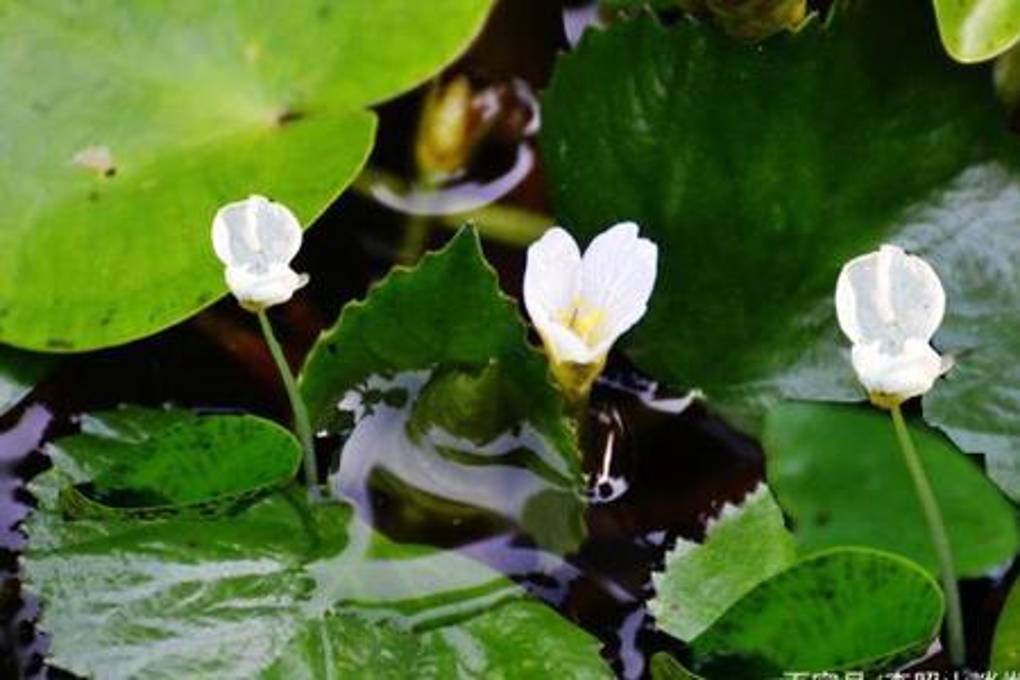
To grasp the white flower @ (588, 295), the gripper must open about 25 millimeters.
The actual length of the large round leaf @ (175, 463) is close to 39 millimeters.
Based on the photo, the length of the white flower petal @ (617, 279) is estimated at 19 millimeters.
